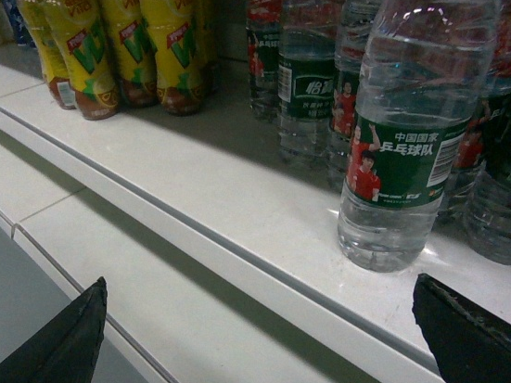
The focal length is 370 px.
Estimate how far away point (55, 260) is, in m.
0.66
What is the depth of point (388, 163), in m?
0.22
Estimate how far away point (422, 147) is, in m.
0.21
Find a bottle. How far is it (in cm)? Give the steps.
Position in the image: (409, 132)
Edges: (356, 100), (464, 131)
Apparent span = sqrt((464 - 356)^2 + (131 - 100)^2) = 112 px
Real span: about 6.0 cm
Distance = focal length * real span / apparent span = 370 * 6.0 / 112 = 19.8 cm
